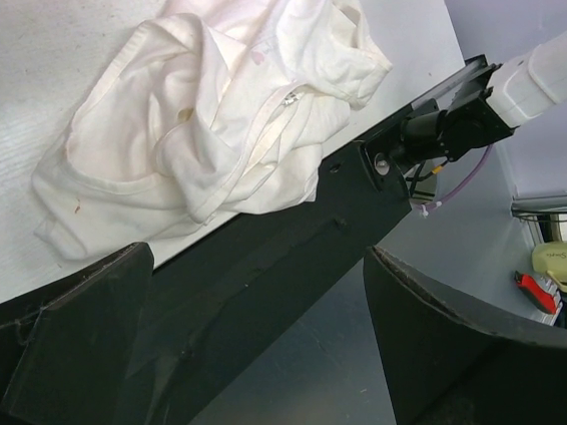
Figure out the depth difference between point column 180, row 88 and the closer point column 427, row 388 -> 0.198 m
Compute the depth of point column 293, row 323 in camera coordinates. -> 0.430 m
Point column 412, row 275 or point column 214, row 237, which one's closer? -> Point column 412, row 275
Compute the depth of point column 269, row 414 in camera coordinates. -> 0.404 m
Depth estimate for point column 37, row 157, please. -> 0.289 m
Kindly provide the distance between point column 427, row 388 and point column 214, row 237. -> 0.305 m
